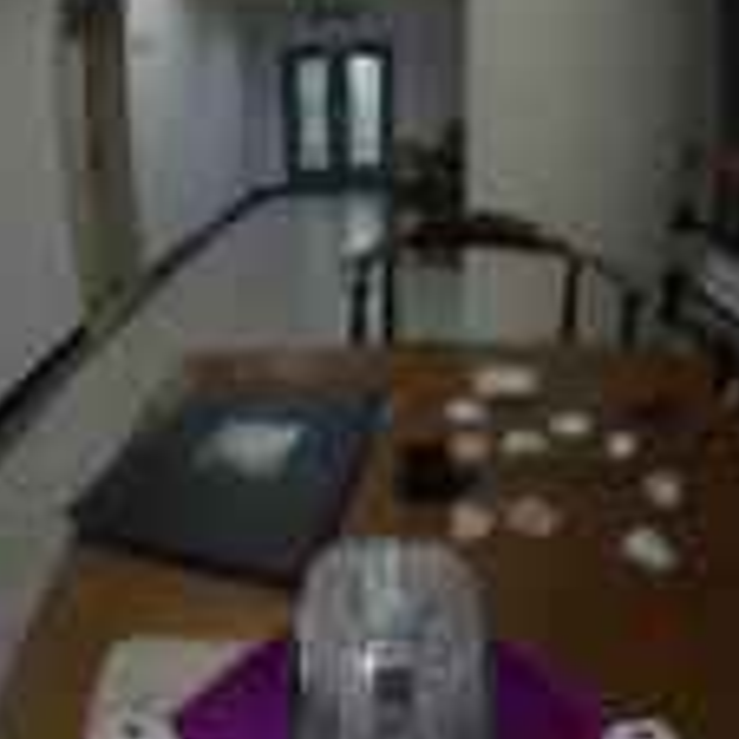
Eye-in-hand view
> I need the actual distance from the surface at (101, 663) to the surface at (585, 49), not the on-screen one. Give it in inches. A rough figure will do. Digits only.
65
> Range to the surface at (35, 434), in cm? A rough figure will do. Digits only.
206
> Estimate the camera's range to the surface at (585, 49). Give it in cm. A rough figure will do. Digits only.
131
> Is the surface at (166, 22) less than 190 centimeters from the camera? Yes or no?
no
